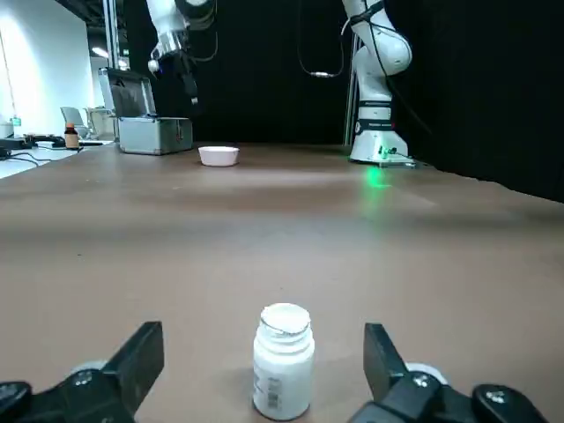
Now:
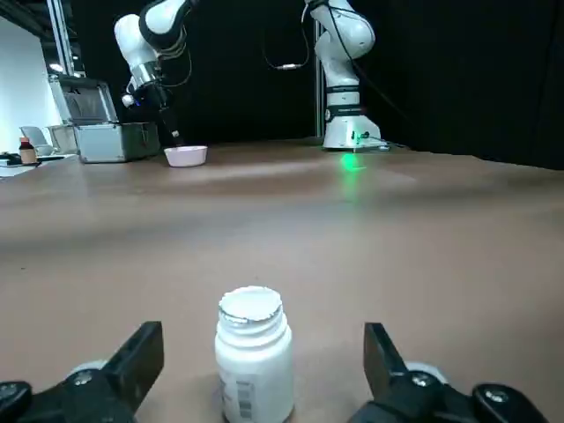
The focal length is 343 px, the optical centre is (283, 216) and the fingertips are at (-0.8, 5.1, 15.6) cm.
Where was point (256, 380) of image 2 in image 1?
[283, 378]
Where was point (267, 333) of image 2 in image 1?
[296, 343]
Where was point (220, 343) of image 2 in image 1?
[259, 346]
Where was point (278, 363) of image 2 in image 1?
[302, 367]
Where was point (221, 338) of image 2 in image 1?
[260, 343]
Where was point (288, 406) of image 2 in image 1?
[306, 402]
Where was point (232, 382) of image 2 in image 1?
[264, 377]
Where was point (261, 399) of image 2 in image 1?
[286, 394]
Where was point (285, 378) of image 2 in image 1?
[307, 379]
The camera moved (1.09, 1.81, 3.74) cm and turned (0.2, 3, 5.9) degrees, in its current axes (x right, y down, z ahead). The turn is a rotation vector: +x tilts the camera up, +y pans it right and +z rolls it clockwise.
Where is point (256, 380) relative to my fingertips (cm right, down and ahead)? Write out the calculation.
In image 1: (283, 378)
Lens distortion: small
With the camera's turn undone = (283, 378) rotated by (-0.2, -3, -5.9) degrees = (282, 380)
Parallax in x = 282 - 256 = 26 px
Pixels from centre = 282 - 283 = -1 px
Depth = (focal length · move right - pixels from centre · move ahead) / parallax = (343 · 1.09 - (-1) · 3.74) / 26 = (373.87 - (-3.74)) / 26 = 377.61 / 26 = 14.5 cm
Right of the camera = (x - centre x) · depth / focal length = (256 - 283) · 14.5 / 343 = -1.1 cm
Down from the camera = (y - centre y) · depth / focal length = (380 - 216) · 14.5 / 343 = 6.9 cm
From the fingertips = (right, down, depth) - fingertips = (-1.1, 6.9, 14.5) - (-0.8, 5.1, 15.6) = (-0.3, 1.8, -1.1) cm
Between the fingers? maybe
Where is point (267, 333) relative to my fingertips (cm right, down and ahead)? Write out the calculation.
In image 1: (296, 343)
Lens distortion: small
With the camera's turn undone = (296, 343) rotated by (-0.2, -3, -5.9) degrees = (291, 343)
Parallax in x = 291 - 267 = 24 px
Pixels from centre = 291 - 283 = 8 px
Depth = (focal length · move right - pixels from centre · move ahead) / parallax = (343 · 1.09 - 8 · 3.74) / 24 = (373.87 - 29.92) / 24 = 343.95 / 24 = 14.3 cm
Right of the camera = (x - centre x) · depth / focal length = (267 - 283) · 14.3 / 343 = -0.7 cm
Down from the camera = (y - centre y) · depth / focal length = (333 - 216) · 14.3 / 343 = 4.9 cm
From the fingertips = (right, down, depth) - fingertips = (-0.7, 4.9, 14.3) - (-0.8, 5.1, 15.6) = (0.1, -0.2, -1.3) cm
Between the fingers? yes
